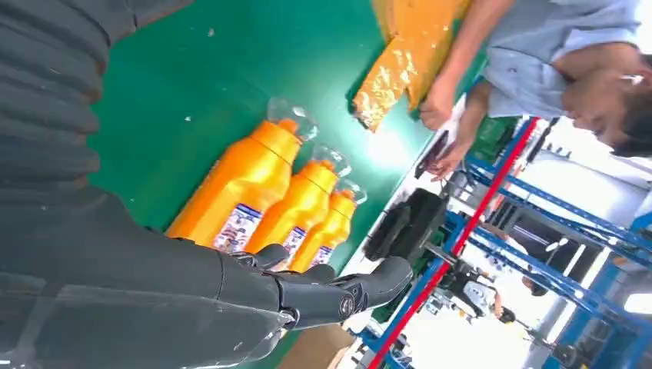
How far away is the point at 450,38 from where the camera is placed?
2.170 ft

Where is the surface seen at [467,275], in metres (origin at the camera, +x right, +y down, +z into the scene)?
(1.607, 1.008, 3.762)

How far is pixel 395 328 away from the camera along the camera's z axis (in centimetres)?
226.5

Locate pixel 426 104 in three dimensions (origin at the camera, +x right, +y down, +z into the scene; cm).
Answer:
(21.3, -17.5, 70.9)

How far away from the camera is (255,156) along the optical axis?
336 millimetres

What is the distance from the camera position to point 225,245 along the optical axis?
33.7 cm

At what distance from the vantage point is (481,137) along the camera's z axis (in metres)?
2.509

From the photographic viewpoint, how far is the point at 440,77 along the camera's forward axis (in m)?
0.691

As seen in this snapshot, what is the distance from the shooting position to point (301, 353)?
86.5 cm

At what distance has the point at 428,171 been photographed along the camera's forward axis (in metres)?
1.054

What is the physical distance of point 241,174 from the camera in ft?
1.079

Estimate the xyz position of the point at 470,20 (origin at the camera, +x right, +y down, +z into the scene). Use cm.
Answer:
(28.2, -32.6, 64.4)
